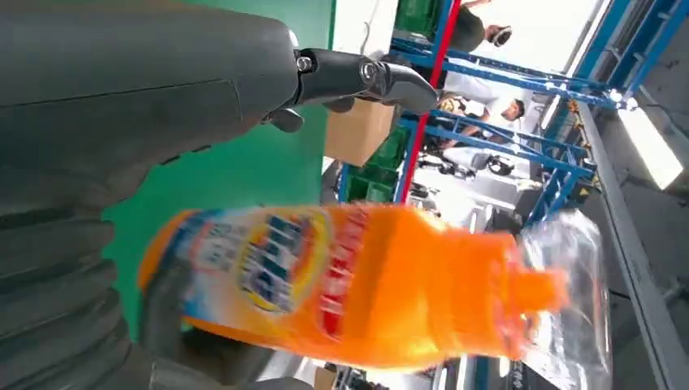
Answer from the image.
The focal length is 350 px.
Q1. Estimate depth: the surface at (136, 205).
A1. 14.9 inches

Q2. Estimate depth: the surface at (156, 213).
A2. 16.1 inches

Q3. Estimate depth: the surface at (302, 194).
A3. 33.5 inches

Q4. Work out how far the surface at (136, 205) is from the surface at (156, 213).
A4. 1.3 inches

